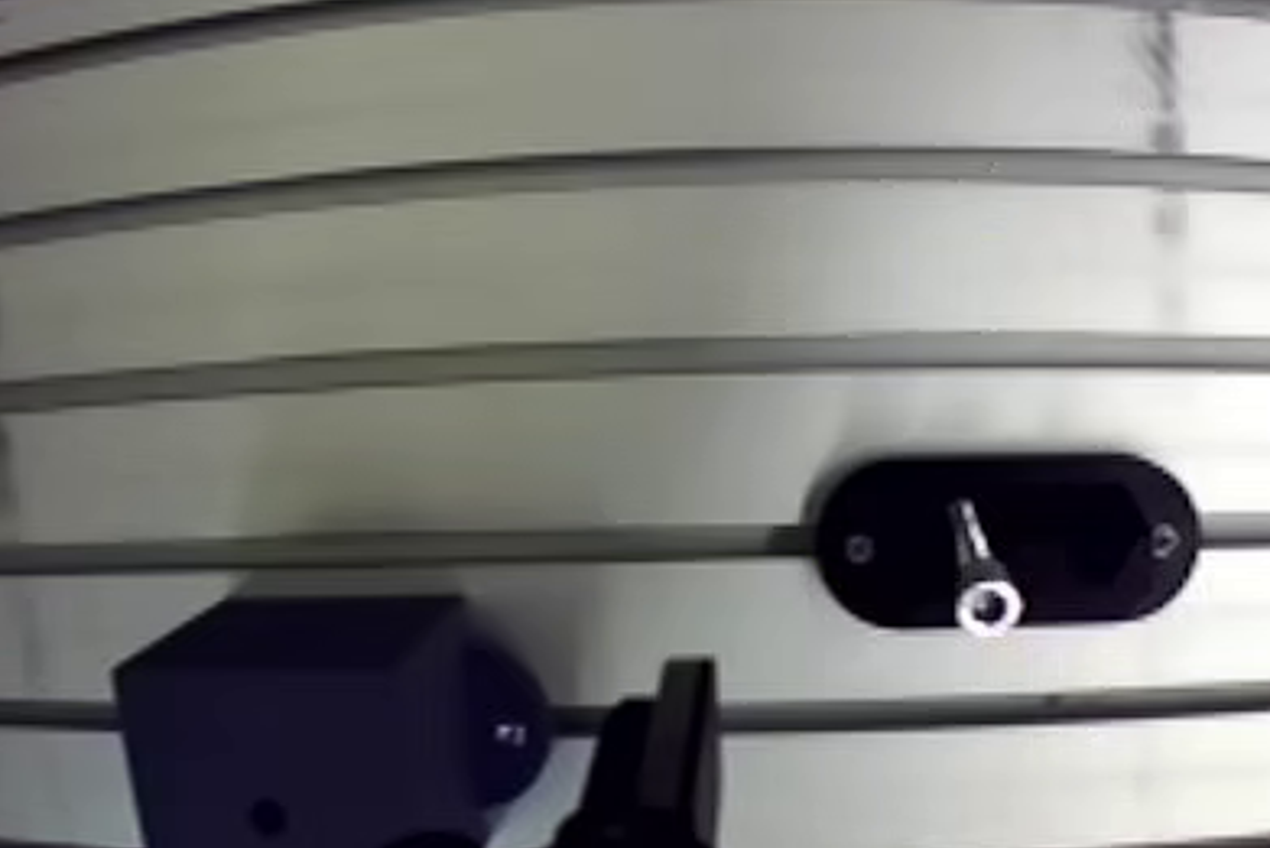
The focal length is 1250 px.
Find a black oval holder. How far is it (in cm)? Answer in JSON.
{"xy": [1099, 540], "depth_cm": 31.1}
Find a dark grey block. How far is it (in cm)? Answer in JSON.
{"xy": [297, 771], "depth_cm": 27.0}
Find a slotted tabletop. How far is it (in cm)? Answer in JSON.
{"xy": [732, 229], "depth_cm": 31.7}
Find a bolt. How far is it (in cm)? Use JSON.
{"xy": [972, 563], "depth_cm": 29.1}
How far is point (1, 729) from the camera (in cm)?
33.9
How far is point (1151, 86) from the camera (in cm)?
31.2
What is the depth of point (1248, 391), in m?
0.331
